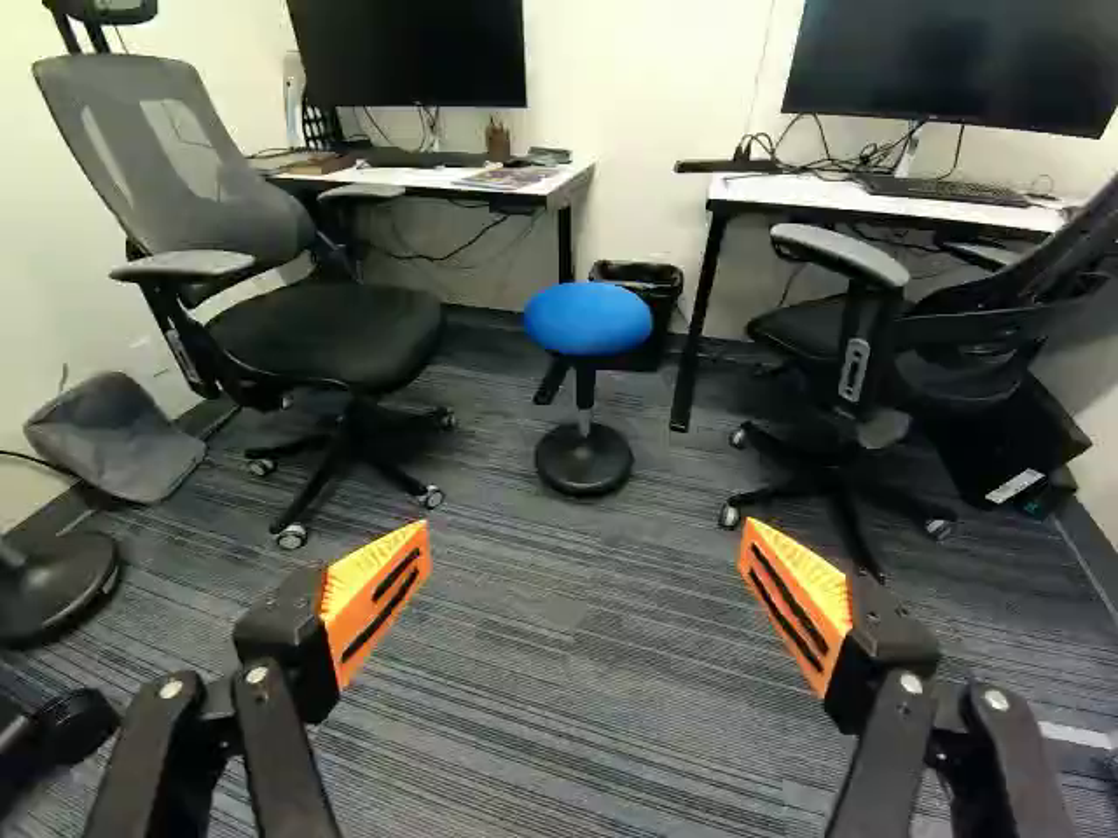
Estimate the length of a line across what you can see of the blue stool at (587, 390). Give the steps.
Actual size ≈ 59.8 cm
Edges: (587, 283), (587, 494)
Size in pixels = 494 − 283 = 211 px
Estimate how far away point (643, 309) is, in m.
1.00
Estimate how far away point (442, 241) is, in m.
1.98
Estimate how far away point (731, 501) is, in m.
1.22
